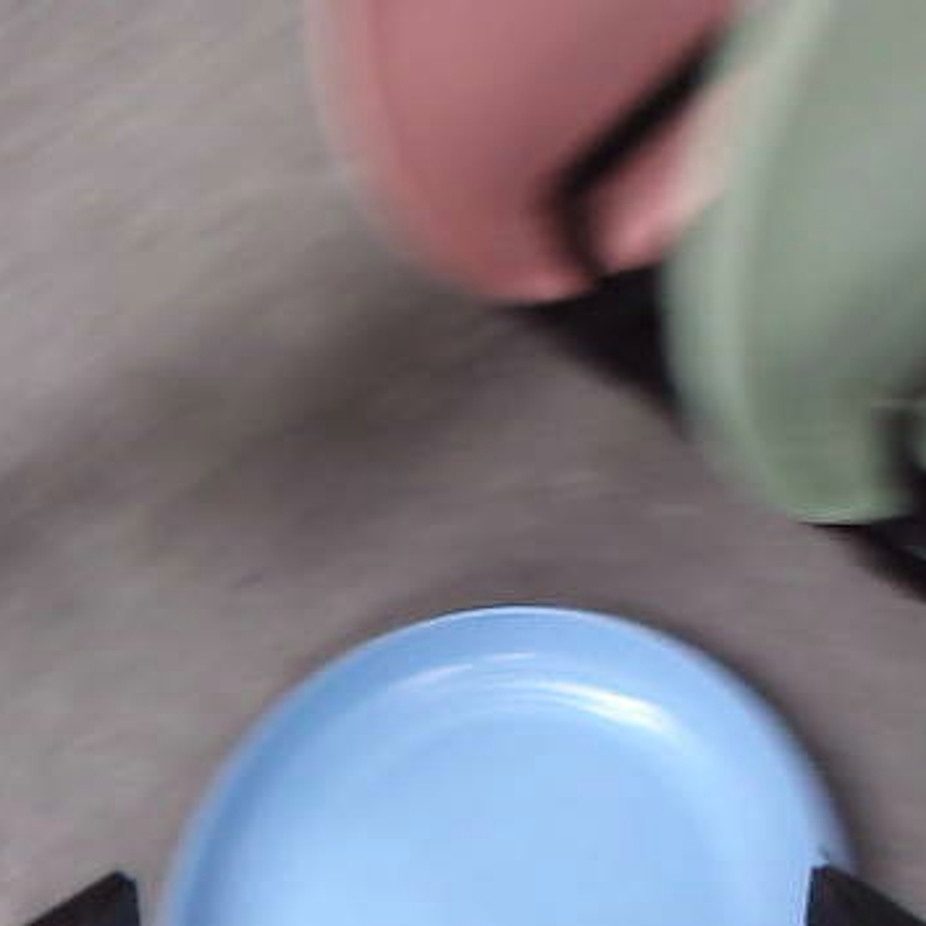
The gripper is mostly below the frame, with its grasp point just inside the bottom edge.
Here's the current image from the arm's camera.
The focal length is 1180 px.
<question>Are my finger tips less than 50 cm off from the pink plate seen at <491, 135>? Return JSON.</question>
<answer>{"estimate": true}</answer>
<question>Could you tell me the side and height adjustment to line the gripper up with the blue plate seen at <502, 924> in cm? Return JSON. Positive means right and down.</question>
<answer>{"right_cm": 1, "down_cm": 14}</answer>
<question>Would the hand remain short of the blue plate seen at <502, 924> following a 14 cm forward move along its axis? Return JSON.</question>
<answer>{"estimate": true}</answer>
